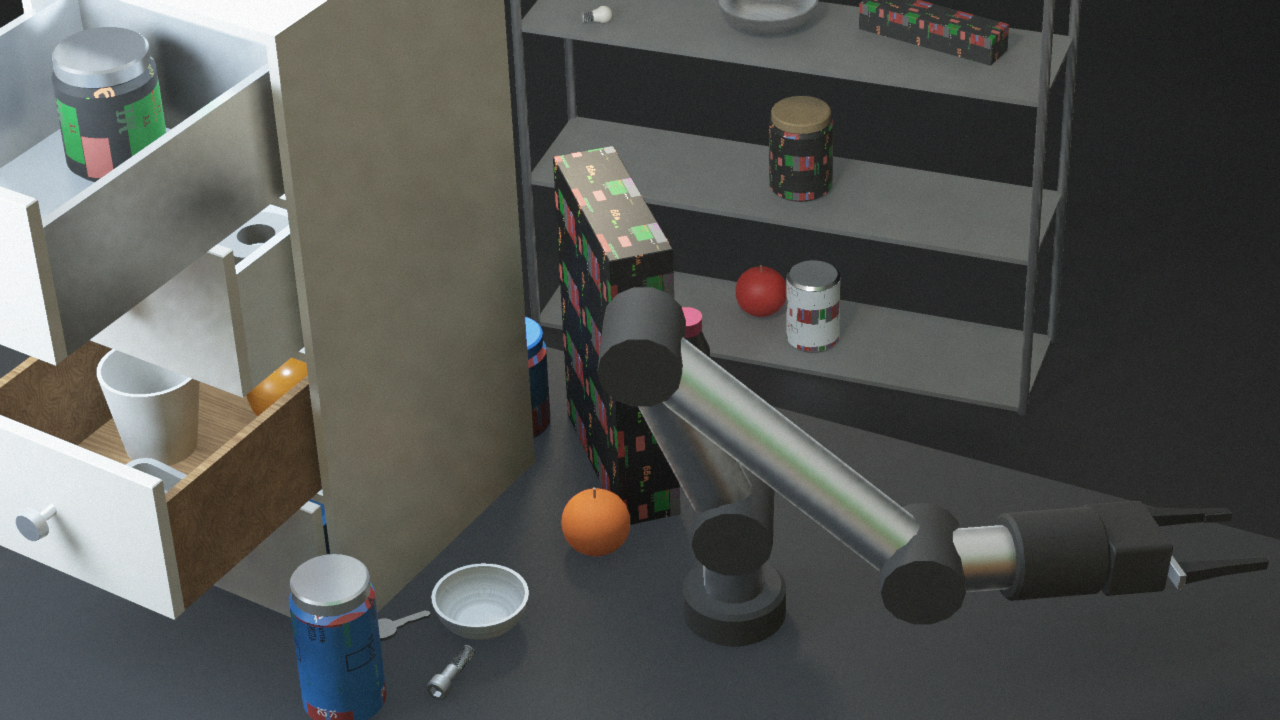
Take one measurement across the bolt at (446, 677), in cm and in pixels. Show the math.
True size ≈ 5.4 cm
Edges: (431, 696), (471, 647)
Size in the image = √((471 − 431)² + (696 − 647)²) = 63 px
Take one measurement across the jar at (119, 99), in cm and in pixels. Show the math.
True size ≈ 7.7 cm
Edges: (57, 111), (159, 93)
Size in the image = √((159 − 57)² + (111 − 93)²) = 104 px
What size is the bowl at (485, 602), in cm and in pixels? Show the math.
True size ≈ 7.9 cm
Edges: (432, 602), (526, 602)
Size in the image = 526 − 432 = 94 px
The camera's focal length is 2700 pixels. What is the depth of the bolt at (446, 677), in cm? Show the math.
Depth = focal length × true size / size in the image = 2700 × 5.4 / 63 = 231.4 cm
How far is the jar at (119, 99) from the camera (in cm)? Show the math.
Depth = focal length × true size / size in the image = 2700 × 7.7 / 104 = 199.9 cm
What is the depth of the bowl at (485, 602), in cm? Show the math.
Depth = focal length × true size / size in the image = 2700 × 7.9 / 94 = 226.9 cm
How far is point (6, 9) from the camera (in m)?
4.521
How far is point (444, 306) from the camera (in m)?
2.256
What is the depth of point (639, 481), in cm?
236.7
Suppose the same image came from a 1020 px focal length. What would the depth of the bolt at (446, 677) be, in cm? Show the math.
Depth = focal length × true size / size in the image = 1020 × 5.4 / 63 = 87.4 cm
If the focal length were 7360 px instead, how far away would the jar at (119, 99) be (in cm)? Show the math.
Depth = focal length × true size / size in the image = 7360 × 7.7 / 104 = 544.9 cm
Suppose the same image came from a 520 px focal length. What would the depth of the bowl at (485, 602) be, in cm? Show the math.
Depth = focal length × true size / size in the image = 520 × 7.9 / 94 = 43.7 cm
